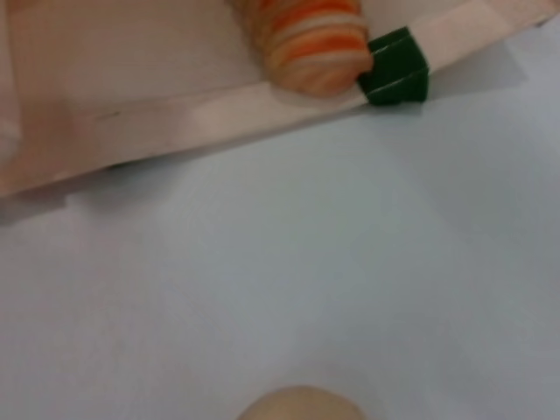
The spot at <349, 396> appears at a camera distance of 23.8 centimeters.
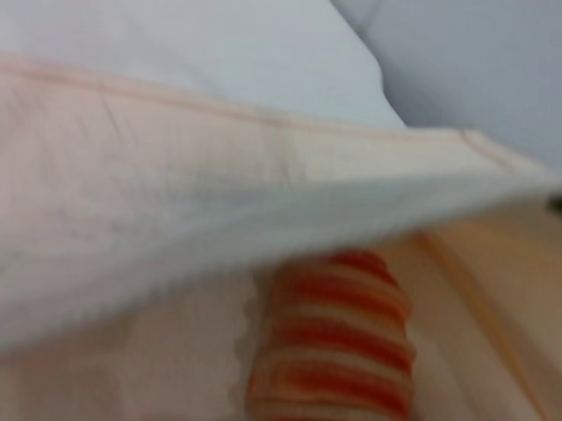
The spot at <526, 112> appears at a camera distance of 37.3 centimeters.
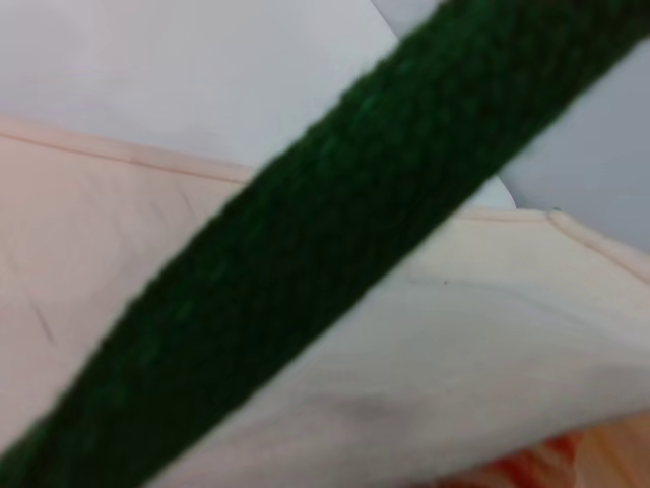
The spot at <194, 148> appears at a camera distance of 36.1 centimeters.
